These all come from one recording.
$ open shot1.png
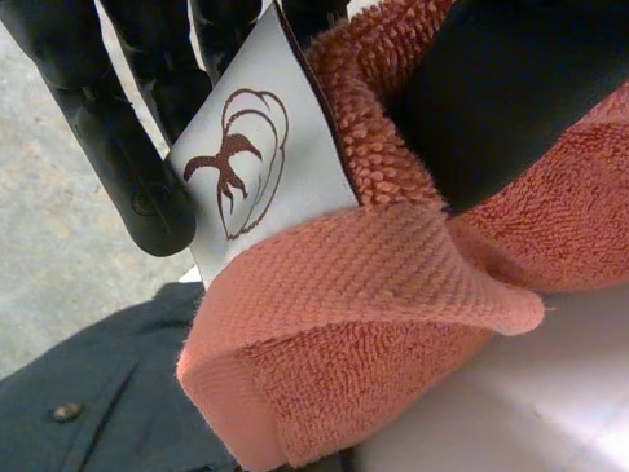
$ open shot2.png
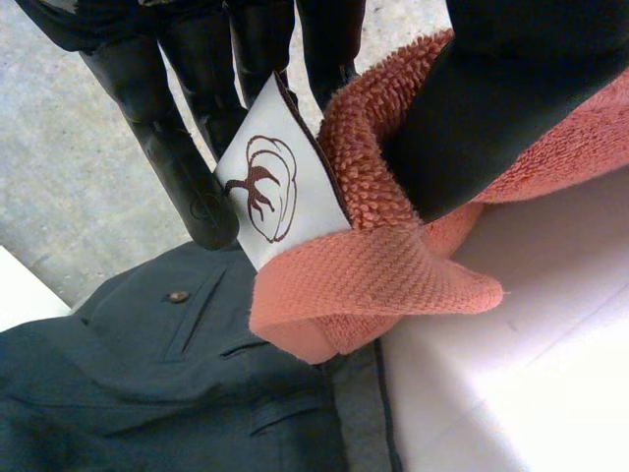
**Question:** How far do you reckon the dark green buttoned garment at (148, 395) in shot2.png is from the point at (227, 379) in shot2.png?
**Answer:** 48 mm

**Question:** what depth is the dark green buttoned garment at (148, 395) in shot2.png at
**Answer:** It's roughly 221 mm from the lens.

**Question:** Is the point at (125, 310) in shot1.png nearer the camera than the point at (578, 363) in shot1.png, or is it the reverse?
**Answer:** The point at (578, 363) in shot1.png sits closer.

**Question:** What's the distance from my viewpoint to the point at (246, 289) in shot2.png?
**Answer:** Roughly 324 mm.

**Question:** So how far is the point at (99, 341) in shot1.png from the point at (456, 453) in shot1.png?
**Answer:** Approximately 252 mm.

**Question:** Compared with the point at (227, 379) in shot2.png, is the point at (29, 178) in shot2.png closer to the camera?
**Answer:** No

